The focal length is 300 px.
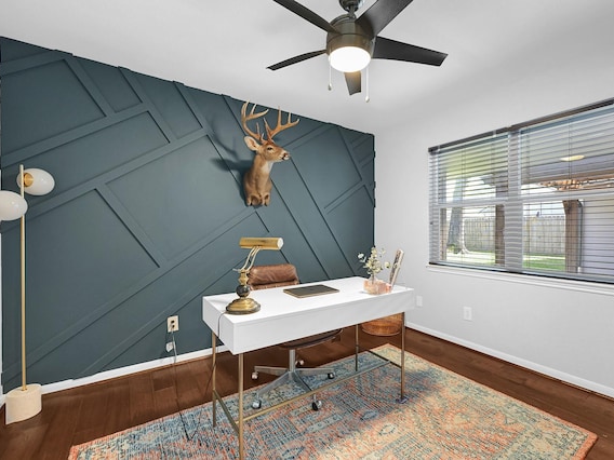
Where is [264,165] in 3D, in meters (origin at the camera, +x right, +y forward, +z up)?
(-0.42, 3.01, 0.64)

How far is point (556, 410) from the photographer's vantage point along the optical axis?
2011 mm

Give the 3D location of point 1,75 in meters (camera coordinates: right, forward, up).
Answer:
(-2.11, 2.17, 1.07)

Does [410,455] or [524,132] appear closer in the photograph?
[410,455]

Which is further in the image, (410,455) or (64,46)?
(64,46)

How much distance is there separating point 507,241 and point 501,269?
0.29 m

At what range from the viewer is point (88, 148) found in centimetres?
245

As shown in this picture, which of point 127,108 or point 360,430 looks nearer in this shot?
point 360,430

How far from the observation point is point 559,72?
2413 millimetres

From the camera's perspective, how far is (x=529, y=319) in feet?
8.59

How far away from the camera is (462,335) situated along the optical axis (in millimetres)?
3143

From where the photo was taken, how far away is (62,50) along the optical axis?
7.70 ft

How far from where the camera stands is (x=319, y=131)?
3.76m

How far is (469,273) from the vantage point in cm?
310

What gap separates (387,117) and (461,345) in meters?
2.71

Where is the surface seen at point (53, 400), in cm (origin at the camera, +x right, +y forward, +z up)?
(-181, 224, -122)

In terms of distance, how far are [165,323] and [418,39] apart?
308cm

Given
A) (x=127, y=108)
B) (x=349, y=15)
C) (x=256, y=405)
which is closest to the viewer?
(x=349, y=15)

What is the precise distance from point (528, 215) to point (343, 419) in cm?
240

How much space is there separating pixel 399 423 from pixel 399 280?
7.17ft

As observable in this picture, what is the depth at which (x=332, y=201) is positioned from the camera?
12.6 feet

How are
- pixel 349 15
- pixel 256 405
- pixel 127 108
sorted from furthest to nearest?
1. pixel 127 108
2. pixel 256 405
3. pixel 349 15

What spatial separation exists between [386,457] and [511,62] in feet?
9.65
